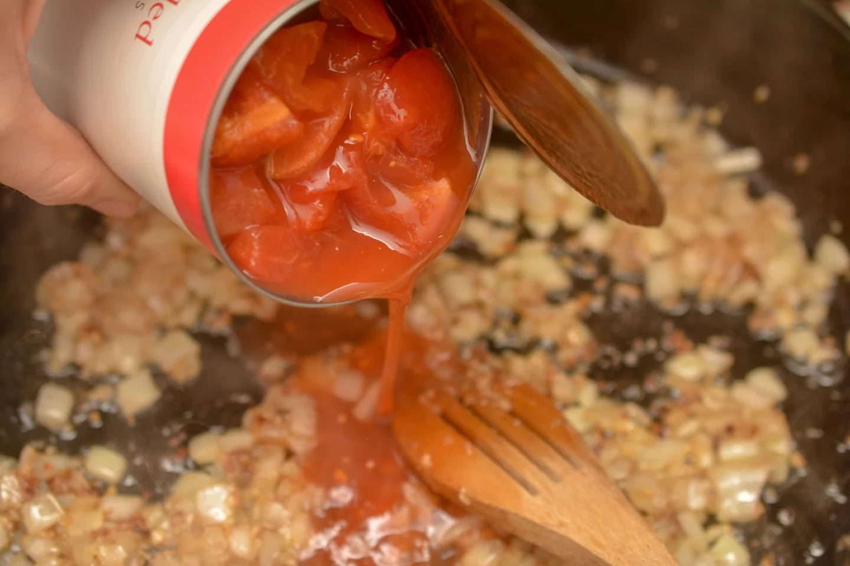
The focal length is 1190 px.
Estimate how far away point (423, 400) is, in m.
0.373
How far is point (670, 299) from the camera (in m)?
0.414
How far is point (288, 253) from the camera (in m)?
0.307
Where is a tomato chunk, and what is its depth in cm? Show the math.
Pixel: (418, 102)
Opposite edges: (414, 51), (423, 154)
Apparent span = sqrt((423 - 414)**2 + (154 - 51)**2) = 103 px
Actual span ~ 2.7 cm
Distance from the camera = focal length * actual span / apparent span = 1190 * 2.7 / 103 = 31.2 cm
